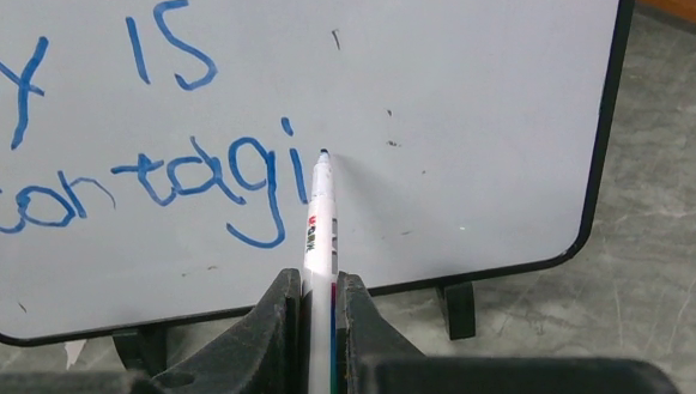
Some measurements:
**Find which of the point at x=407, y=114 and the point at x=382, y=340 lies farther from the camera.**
point at x=407, y=114

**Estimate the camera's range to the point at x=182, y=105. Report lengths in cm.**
19.6

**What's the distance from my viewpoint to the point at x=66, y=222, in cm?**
22.2

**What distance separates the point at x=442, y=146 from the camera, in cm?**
21.2

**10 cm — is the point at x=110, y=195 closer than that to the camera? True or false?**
false

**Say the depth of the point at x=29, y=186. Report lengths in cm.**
21.3

